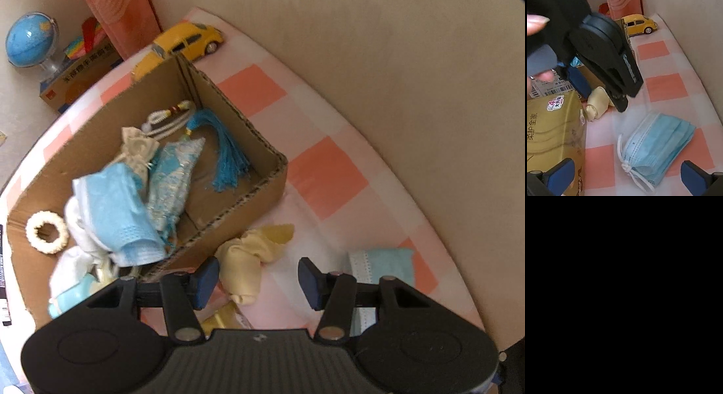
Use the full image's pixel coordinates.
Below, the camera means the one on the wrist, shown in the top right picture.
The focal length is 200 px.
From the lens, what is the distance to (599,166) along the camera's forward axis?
0.228m

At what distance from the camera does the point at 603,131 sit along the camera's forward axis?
265 millimetres

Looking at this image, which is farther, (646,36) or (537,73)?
(646,36)

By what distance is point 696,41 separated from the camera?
296 millimetres

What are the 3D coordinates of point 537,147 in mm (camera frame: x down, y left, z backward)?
(49, 90, -188)

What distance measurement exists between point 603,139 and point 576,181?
7.7cm

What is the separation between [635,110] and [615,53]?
14.3cm

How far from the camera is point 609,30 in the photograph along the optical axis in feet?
0.451

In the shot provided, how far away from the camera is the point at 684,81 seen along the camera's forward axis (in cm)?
30.9

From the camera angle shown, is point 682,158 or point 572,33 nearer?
point 572,33

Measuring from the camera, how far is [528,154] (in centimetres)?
18.3

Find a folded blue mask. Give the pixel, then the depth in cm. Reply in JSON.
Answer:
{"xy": [657, 147], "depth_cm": 20.3}

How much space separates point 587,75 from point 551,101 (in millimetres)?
68

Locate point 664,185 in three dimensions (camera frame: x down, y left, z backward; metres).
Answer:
(0.092, -0.041, -0.196)

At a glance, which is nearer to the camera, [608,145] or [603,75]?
[603,75]

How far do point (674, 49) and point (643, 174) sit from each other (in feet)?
0.874

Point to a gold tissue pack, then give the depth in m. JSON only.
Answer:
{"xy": [544, 135], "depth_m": 0.198}

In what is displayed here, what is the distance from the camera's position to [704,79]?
0.950 feet

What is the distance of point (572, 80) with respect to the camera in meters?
0.274
